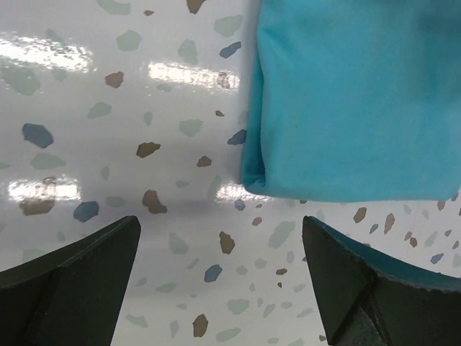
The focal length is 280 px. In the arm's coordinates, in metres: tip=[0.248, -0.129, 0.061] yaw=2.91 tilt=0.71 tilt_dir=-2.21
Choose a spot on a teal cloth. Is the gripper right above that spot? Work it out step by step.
Teal cloth: at (354, 120)
Going straight down, the gripper lands at: (198, 196)
Gap right in the picture ≈ 0.123 m
Gap up in the picture ≈ 0.052 m
Picture right, in the arm's axes = (cos(yaw), sin(yaw)) = (cos(2.91), sin(2.91)) = (-0.973, 0.230)
Picture up, in the arm's axes = (-sin(yaw), cos(yaw)) = (-0.230, -0.973)
Move = gap right * picture right + gap up * picture up = 0.123 * (-0.973, 0.230) + 0.052 * (-0.230, -0.973) = (-0.132, -0.022) m
Goal = tip + move = (0.248, -0.129) + (-0.132, -0.022) = (0.116, -0.151) m
Distance to move = sqrt((-0.132)^2 + (-0.022)^2) = 0.134 m
Lined up (within 0.02 m)? 0.134 >= 0.02, so no
